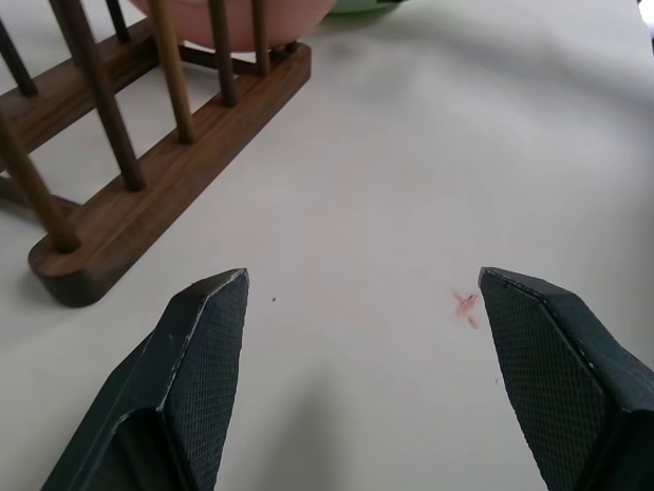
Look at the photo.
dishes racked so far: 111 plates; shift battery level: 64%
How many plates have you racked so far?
111 plates

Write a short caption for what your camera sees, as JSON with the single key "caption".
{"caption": "A dark wooden rack with upright pegs on a white surface, seen between two black gripper fingers"}

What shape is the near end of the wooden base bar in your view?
The near end of the bar is rounded.

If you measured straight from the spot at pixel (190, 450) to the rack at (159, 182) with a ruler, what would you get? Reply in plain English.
In the real scene, the spot at pixel (190, 450) and the rack at (159, 182) are separated by 5.5 inches, point to point.

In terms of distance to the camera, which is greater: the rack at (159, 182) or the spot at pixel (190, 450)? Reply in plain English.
Comparing the rack at (159, 182) with the spot at pixel (190, 450), the object at greater depth is the rack at (159, 182).

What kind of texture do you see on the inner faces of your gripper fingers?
They have a fine, grid-like texture.

